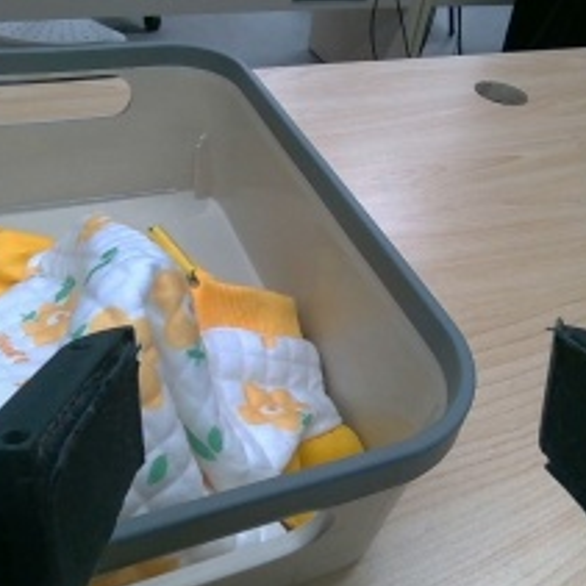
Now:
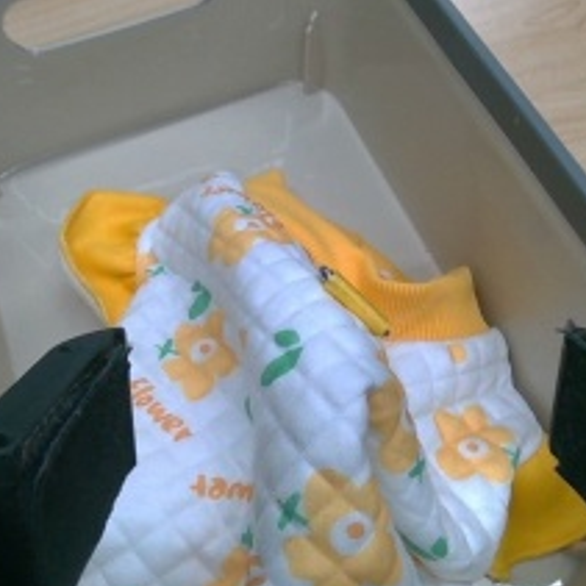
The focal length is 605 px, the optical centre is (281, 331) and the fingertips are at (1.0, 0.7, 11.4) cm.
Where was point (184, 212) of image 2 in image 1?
[70, 236]
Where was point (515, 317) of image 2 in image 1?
[330, 340]
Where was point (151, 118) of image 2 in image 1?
[67, 197]
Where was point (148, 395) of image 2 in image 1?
[2, 340]
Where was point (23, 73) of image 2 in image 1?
out of view
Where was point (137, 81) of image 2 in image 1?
[59, 164]
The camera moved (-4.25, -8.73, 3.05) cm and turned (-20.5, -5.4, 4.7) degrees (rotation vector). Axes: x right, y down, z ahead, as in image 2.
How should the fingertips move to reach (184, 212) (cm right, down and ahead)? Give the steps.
Same point in image 1: (70, 236)
Lens distortion: small
Corrected for the turn = (70, 236) rotated by (20.5, 5.4, -4.7) degrees = (93, 15)
Disparity in y = 15 - 212 = -197 px
Pixels from centre = 15 - 331 = -316 px
Depth = (focal length · move down - pixels from centre · move ahead) / disparity = (605 · (-8.73) - (-316) · 3.05) / (-197) = (-5281.65 - (-963.8)) / (-197) = -4317.85 / (-197) = 21.9 cm
Right of the camera = (x - centre x) · depth / focal length = (184 - 281) · 21.9 / 605 = -3.5 cm
Down from the camera = (y - centre y) · depth / focal length = (212 - 331) · 21.9 / 605 = -4.3 cm
From the fingertips = (right, down, depth) - fingertips = (-3.5, -4.3, 21.9) - (1.0, 0.7, 11.4) = (-4.5, -5.0, 10.5) cm
Between the fingers? no
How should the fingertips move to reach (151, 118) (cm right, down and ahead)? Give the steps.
Same point in image 1: (67, 197)
Lens distortion: small
Corrected for the turn = (67, 197) rotated by (20.5, 5.4, -4.7) degrees = (81, -33)
Disparity in y = -33 - 118 = -151 px
Pixels from centre = -33 - 331 = -364 px
Depth = (focal length · move down - pixels from centre · move ahead) / disparity = (605 · (-8.73) - (-364) · 3.05) / (-151) = (-5281.65 - (-1110.2)) / (-151) = -4171.45 / (-151) = 27.6 cm
Right of the camera = (x - centre x) · depth / focal length = (151 - 281) · 27.6 / 605 = -5.9 cm
Down from the camera = (y - centre y) · depth / focal length = (118 - 331) · 27.6 / 605 = -9.7 cm
From the fingertips = (right, down, depth) - fingertips = (-5.9, -9.7, 27.6) - (1.0, 0.7, 11.4) = (-6.9, -10.4, 16.2) cm
Between the fingers? no
